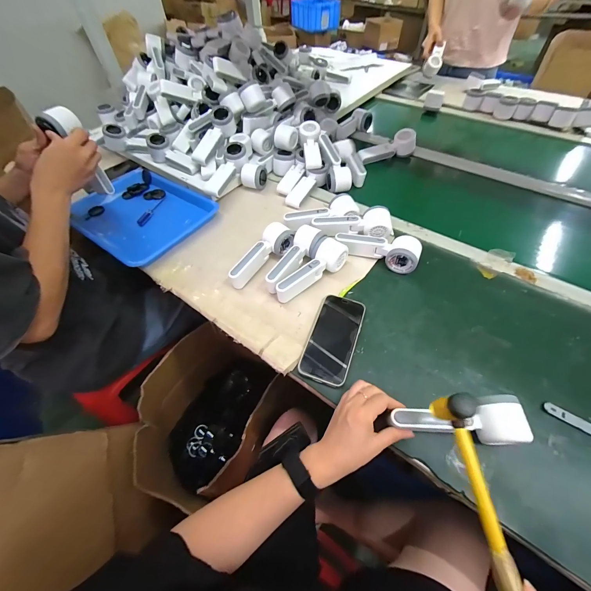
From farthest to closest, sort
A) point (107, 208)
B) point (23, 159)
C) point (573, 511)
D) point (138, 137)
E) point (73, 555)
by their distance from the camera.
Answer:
1. point (138, 137)
2. point (107, 208)
3. point (23, 159)
4. point (73, 555)
5. point (573, 511)

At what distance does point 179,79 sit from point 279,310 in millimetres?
910

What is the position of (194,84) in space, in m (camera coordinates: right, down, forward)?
(-0.309, -0.645, 0.846)

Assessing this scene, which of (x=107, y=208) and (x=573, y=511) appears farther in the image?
(x=107, y=208)

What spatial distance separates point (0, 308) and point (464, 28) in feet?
5.93

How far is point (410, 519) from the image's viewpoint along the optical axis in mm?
572

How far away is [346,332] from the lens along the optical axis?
1.543 ft

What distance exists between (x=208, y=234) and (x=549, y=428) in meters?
0.69

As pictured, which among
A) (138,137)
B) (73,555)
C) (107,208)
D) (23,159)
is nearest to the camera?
(73,555)

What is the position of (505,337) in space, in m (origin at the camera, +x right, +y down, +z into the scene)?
(0.354, 0.070, 0.467)

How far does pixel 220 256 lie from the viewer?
1.982 ft

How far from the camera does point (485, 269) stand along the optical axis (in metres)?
0.56

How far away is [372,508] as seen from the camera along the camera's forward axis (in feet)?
2.09

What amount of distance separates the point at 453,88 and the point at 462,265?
1096mm

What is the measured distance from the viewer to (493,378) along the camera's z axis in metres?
0.43

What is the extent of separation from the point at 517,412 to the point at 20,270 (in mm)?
709

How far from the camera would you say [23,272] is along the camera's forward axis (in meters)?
0.41

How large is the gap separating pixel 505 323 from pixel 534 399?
0.425 ft

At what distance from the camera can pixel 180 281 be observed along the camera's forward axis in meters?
0.57

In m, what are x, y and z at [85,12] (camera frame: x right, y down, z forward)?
(-0.632, -0.849, 0.832)

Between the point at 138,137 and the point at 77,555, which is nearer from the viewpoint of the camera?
the point at 77,555

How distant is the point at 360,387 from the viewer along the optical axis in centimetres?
38.7

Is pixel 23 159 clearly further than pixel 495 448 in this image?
Yes
